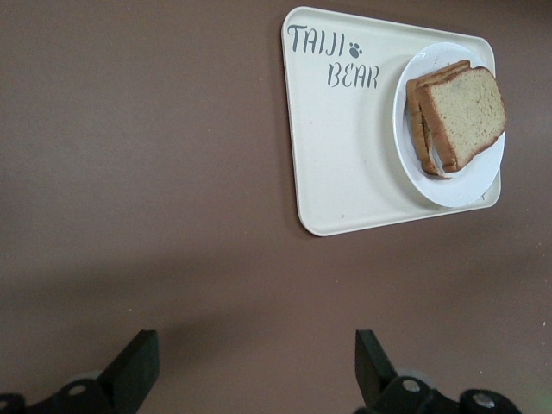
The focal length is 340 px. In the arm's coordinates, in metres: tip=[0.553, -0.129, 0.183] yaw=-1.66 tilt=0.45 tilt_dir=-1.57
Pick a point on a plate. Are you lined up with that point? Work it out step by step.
Plate: at (464, 185)
Going straight down, the gripper lands at: (188, 266)
Offset right in the picture ~ 0.400 m
Offset up in the picture ~ 0.077 m
Picture right, in the arm's axes = (cos(yaw), sin(yaw)) = (cos(-1.66), sin(-1.66)) = (-0.089, -0.996)
Picture up, in the arm's axes = (-sin(yaw), cos(yaw)) = (0.996, -0.089)
Move = offset right * picture right + offset up * picture up = 0.400 * (-0.089, -0.996) + 0.077 * (0.996, -0.089) = (0.041, -0.405) m
New position = tip + move = (0.553, -0.129) + (0.041, -0.405) = (0.594, -0.534) m
Length of the move = sqrt(0.041**2 + (-0.405)**2) = 0.407 m
Lined up (within 0.02 m)? 0.407 >= 0.02, so no
